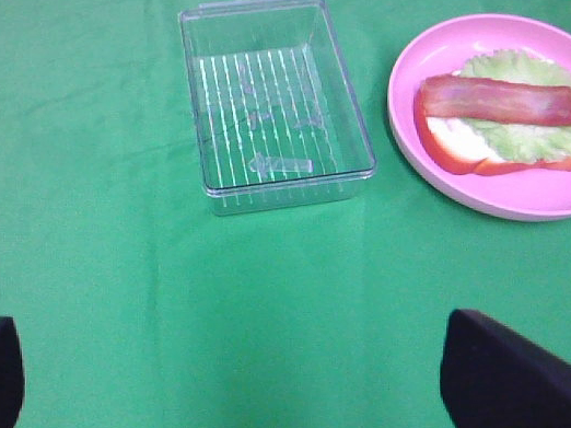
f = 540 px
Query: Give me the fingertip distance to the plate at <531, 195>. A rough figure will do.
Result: About 41 cm
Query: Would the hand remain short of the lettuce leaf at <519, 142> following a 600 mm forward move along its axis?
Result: No
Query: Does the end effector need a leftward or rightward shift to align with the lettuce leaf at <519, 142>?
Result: Right
